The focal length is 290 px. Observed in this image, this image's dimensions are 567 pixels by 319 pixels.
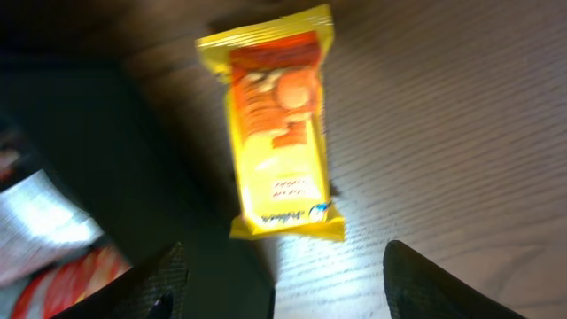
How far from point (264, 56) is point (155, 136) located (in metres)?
0.079

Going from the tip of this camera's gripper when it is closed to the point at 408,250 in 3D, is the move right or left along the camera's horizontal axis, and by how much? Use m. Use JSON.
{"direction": "right", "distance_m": 0.038}

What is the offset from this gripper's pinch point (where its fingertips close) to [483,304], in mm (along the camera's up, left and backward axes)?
(5, -41, 37)

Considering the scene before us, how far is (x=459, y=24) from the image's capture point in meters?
0.144

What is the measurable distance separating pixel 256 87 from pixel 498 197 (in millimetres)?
159

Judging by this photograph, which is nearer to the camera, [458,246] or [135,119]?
[135,119]

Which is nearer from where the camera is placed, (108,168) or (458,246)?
(108,168)

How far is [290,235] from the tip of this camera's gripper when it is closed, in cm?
9.8

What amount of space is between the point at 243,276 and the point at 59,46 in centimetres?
17.2

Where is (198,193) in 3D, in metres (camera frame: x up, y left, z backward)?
(-0.022, 0.051, -0.178)

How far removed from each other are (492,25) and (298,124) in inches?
4.35

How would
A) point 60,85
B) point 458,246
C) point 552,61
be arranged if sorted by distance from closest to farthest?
point 60,85, point 552,61, point 458,246

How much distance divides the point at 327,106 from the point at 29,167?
0.137 metres

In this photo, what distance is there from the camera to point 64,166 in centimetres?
10.9

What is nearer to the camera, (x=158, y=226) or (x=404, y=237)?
(x=158, y=226)

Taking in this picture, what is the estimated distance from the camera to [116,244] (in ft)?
0.373

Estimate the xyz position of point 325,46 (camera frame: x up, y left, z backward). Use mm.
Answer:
(55, -22, -141)

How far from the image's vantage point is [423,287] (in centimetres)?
6.8

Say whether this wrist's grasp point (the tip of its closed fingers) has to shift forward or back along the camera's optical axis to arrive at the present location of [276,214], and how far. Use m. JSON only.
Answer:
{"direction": "forward", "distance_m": 0.057}

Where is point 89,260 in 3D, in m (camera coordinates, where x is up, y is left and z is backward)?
(-0.052, 0.097, -0.143)

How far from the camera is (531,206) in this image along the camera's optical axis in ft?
0.568

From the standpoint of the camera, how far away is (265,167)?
0.469 feet

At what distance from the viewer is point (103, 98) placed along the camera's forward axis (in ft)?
0.465

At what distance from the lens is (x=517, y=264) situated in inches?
7.35

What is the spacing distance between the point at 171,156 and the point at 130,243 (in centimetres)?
6.3

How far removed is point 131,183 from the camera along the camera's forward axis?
0.442 feet

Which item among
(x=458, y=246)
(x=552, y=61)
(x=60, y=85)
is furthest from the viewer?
(x=458, y=246)
